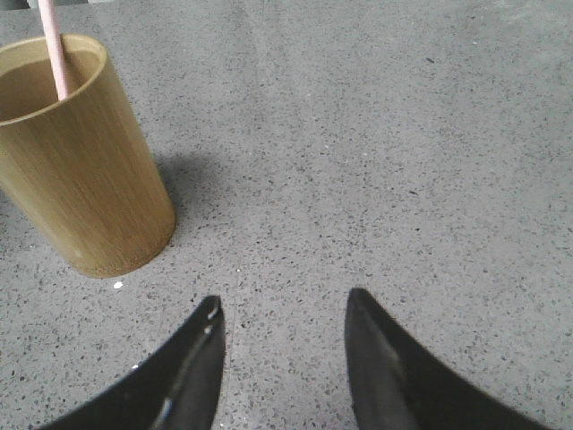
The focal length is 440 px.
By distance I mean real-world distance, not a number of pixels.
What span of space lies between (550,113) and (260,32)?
0.979 feet

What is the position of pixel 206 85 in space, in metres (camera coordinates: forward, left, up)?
(0.433, 0.076, 0.117)

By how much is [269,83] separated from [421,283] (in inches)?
9.70

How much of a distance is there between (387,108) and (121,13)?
0.368m

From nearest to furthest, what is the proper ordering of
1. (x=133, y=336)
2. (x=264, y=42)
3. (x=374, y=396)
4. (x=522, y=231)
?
(x=374, y=396)
(x=133, y=336)
(x=522, y=231)
(x=264, y=42)

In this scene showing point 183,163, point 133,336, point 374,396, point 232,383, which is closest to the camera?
point 374,396

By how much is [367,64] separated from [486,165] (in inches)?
6.39

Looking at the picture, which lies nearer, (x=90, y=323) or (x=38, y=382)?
(x=38, y=382)

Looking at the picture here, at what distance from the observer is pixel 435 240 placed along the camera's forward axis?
29.0 centimetres

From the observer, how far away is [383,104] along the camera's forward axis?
0.389m

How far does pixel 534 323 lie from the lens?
248 millimetres

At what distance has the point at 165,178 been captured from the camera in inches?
13.82

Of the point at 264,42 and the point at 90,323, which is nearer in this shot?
the point at 90,323

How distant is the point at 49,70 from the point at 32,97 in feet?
0.064

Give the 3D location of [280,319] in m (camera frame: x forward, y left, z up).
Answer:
(0.263, 0.002, -0.068)

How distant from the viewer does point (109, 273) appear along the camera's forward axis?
289 millimetres

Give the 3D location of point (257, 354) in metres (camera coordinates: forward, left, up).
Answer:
(0.251, 0.015, -0.085)

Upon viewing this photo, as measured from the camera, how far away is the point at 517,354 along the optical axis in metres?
0.238

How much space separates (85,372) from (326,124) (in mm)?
255

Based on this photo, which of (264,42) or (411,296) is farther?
(264,42)

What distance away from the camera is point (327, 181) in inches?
13.13

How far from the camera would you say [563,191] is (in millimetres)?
307

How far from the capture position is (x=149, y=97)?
42.7cm
